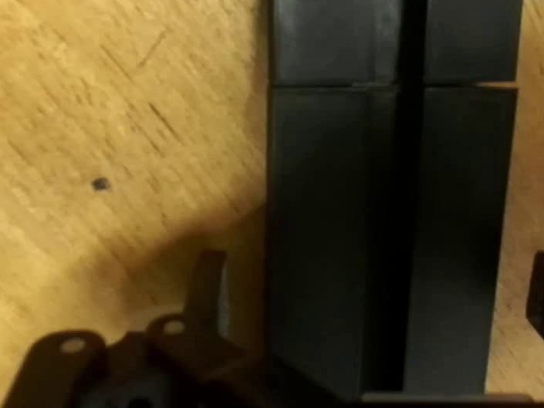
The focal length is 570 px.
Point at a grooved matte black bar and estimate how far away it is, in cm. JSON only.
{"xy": [468, 112], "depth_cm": 14.9}
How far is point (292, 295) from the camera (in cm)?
15.6
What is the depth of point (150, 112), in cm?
15.0
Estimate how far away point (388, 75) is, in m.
0.15
